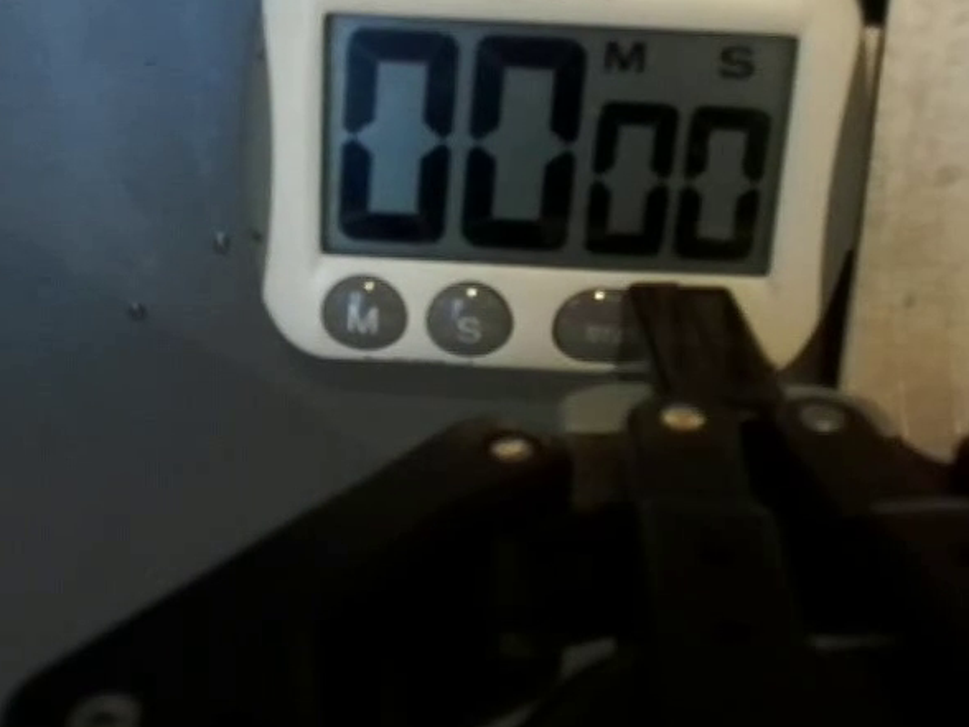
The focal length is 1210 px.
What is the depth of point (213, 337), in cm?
20.1
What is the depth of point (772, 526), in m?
0.101
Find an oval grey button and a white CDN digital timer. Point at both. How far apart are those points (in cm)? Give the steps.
Oval grey button: at (472, 317), depth: about 17.1 cm
White CDN digital timer: at (552, 103), depth: about 16.2 cm
Offset in the image plane: about 3.1 cm
Depth offset = 17.1 - 16.2 = 0.9 cm
Total distance = sqrt(offset in the image plane^2 + depth offset^2) = sqrt(3.1^2 + 0.9^2) = 3.2 cm
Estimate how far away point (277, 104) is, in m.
0.163
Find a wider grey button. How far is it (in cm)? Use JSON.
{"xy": [597, 333], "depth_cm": 17.1}
